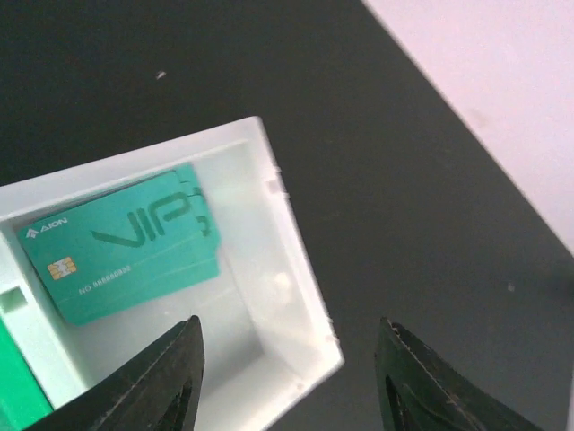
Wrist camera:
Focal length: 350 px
* **farther from camera (the spot at column 7, row 147 vs the spot at column 498, row 46):** the spot at column 498, row 46
* **white bin pixel:** column 287, row 260
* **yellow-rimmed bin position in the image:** not visible
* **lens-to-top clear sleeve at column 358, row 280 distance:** top clear sleeve not visible
